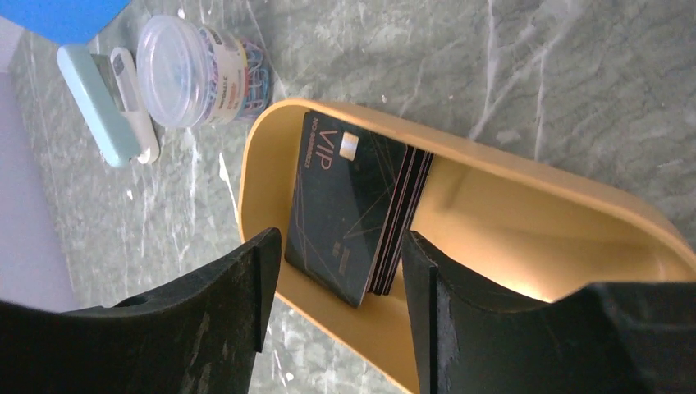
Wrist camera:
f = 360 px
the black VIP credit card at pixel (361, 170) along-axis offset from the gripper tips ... 3 cm
